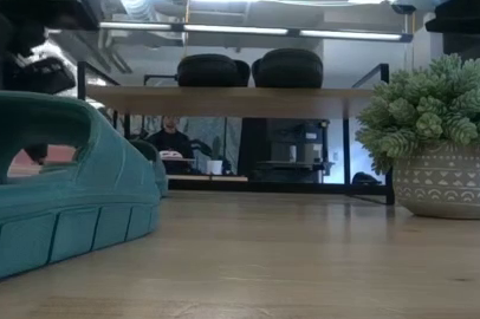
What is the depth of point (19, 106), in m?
0.310
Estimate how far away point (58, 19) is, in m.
0.302
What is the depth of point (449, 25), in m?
0.447
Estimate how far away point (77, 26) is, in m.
0.313
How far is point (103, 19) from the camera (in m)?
0.327
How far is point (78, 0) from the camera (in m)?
0.273
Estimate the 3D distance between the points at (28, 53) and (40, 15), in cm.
3.4
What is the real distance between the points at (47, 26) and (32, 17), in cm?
1.3
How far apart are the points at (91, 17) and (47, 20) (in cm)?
3.8
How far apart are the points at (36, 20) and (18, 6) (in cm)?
3.8
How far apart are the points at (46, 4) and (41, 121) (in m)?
0.089
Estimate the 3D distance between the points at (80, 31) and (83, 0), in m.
0.062
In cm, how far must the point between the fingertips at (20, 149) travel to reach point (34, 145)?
2.8
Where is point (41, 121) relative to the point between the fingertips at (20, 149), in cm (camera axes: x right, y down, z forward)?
-0.1, -2.1, 3.5
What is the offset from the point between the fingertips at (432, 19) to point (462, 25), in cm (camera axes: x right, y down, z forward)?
4.5, 0.2, 1.8
